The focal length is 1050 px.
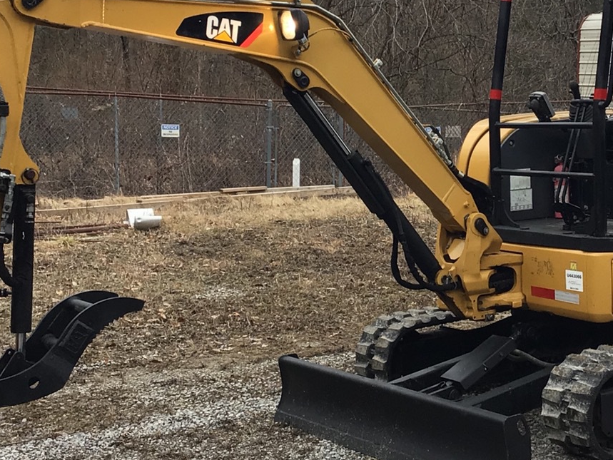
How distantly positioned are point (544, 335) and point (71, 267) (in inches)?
254

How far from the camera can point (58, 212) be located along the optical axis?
14272mm

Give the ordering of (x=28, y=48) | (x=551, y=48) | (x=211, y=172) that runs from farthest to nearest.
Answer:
(x=551, y=48)
(x=211, y=172)
(x=28, y=48)

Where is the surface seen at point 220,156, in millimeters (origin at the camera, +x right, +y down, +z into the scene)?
(-1429, -1243, 17891)

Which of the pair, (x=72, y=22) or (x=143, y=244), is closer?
(x=72, y=22)

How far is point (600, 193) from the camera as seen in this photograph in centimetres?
542

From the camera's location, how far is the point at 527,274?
5.82 metres

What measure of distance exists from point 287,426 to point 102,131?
11.7 metres

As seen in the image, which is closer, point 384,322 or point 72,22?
point 72,22

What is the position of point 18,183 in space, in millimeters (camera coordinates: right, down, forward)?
(-1192, -199, 4558)

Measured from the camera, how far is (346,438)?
565 cm

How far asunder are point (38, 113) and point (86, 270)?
6.16 m

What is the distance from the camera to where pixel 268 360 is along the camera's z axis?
25.6 feet

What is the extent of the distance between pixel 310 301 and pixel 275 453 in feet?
13.5

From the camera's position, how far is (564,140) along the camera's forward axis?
622cm

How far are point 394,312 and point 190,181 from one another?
8.85 meters

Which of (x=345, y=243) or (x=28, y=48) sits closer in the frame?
(x=28, y=48)

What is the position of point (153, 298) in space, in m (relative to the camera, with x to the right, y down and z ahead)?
(-1.38, 0.62, 9.87)

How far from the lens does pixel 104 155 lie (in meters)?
16.9

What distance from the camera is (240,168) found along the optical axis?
18050mm

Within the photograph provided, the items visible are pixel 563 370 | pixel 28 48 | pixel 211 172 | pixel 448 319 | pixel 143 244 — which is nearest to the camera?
pixel 28 48

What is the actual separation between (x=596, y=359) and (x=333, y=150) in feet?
5.74

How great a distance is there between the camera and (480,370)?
577 cm
